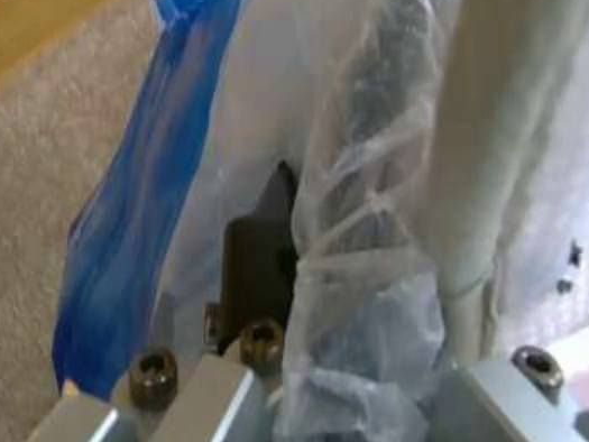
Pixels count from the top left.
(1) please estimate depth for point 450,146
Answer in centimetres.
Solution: 9.3
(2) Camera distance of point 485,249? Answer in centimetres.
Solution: 10.0
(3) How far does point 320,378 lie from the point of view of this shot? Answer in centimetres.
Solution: 9.7
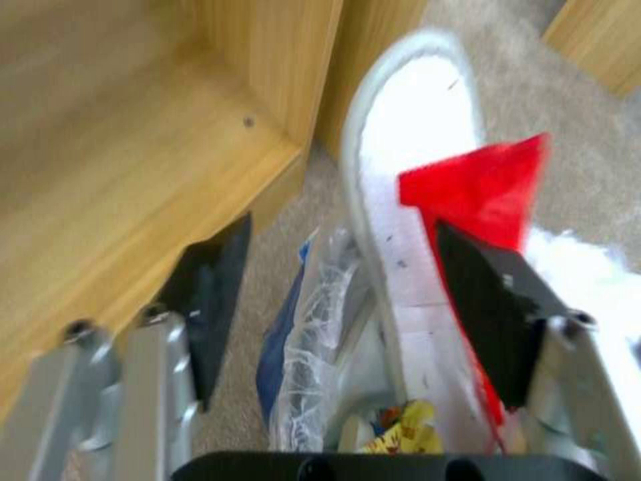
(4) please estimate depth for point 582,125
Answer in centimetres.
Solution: 73.9
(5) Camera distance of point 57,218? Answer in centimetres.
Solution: 33.2
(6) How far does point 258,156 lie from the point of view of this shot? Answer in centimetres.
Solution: 41.1
